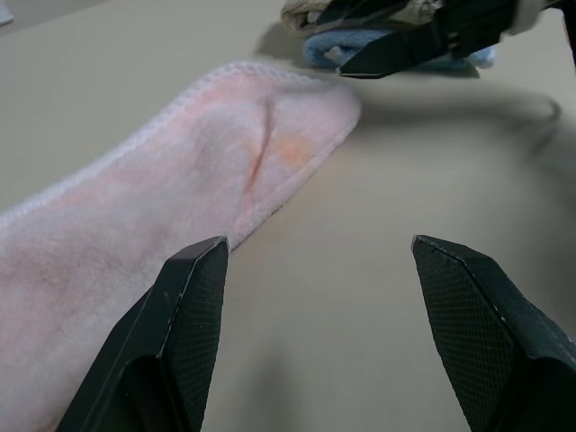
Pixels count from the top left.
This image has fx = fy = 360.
| Distance (point (144, 281), the towel near (172, 190)) | 2 inches |
| range to point (167, 290) | 3 inches |
| point-to-point distance point (167, 290)–point (2, 215) | 6 inches |
